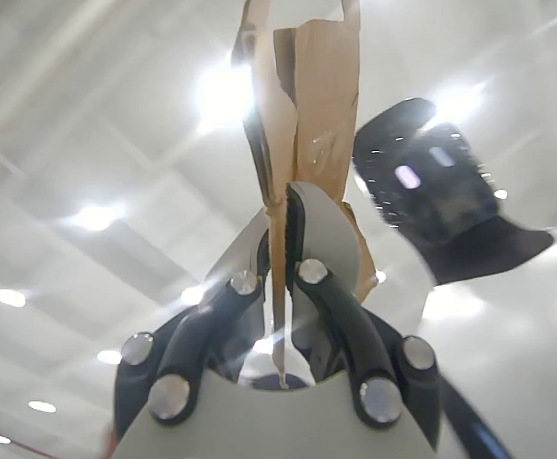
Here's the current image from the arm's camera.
[request] From this vantage point, how far off is the spot at pixel (253, 395)?
[reply] 0.2 feet from the camera.
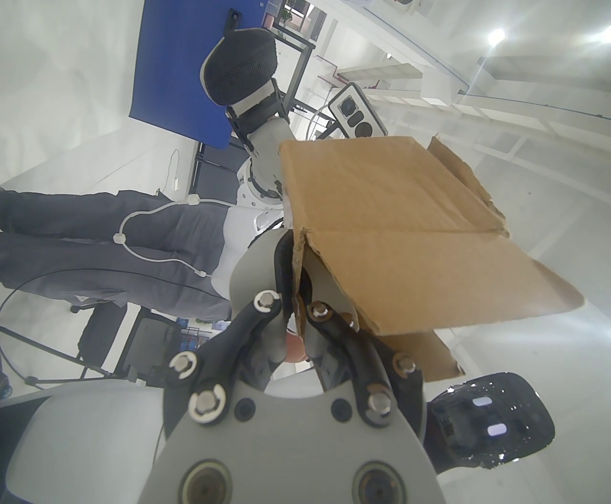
[request] From this vantage point, how far off is the carton at (382, 228)?
[reply] 0.3 feet from the camera.
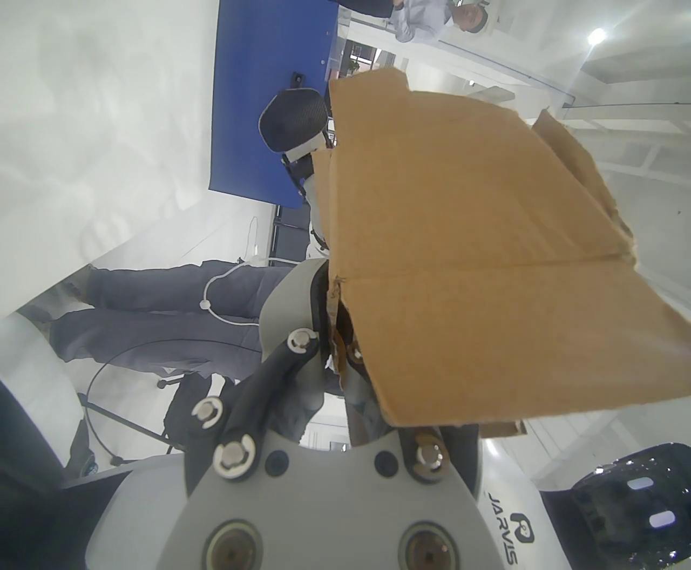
[request] From this vantage point, how far off is the spot at pixel (553, 470)?
[reply] 11.9 feet from the camera.
